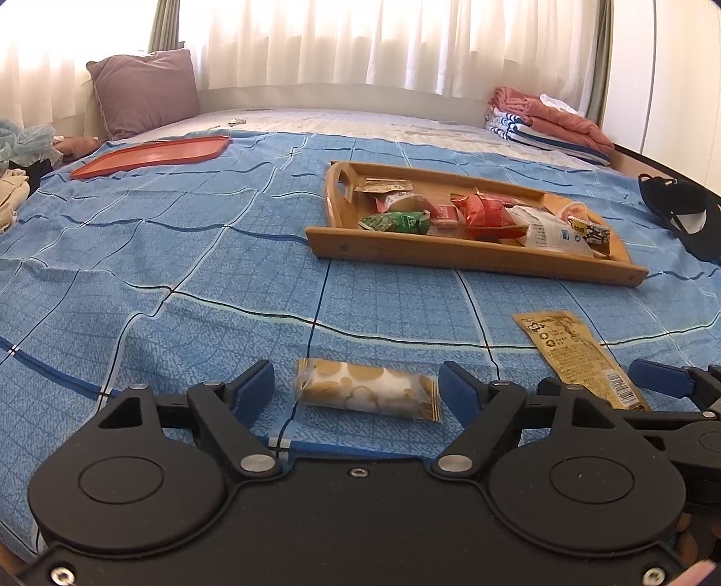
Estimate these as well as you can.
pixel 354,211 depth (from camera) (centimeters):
33.9
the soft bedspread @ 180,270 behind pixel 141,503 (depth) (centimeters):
19.6
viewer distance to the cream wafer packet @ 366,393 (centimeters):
14.6
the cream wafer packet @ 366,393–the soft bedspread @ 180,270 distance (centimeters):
17.9
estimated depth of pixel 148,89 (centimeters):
102.3
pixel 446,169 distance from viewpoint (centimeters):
59.0
